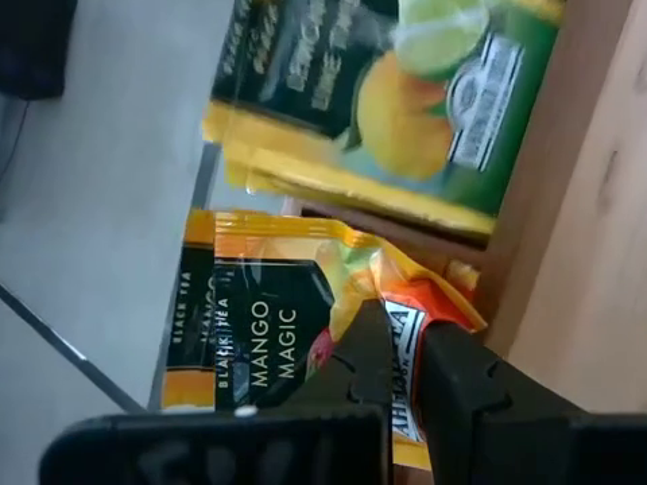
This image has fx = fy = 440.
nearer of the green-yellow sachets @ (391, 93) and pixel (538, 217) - The green-yellow sachets @ (391, 93)
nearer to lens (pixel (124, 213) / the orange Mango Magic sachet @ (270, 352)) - The orange Mango Magic sachet @ (270, 352)
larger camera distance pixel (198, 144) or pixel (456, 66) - Pixel (198, 144)
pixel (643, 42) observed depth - 14 cm
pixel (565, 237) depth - 15 cm
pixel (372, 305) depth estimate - 10 cm
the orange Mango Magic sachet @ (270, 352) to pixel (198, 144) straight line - 149 cm
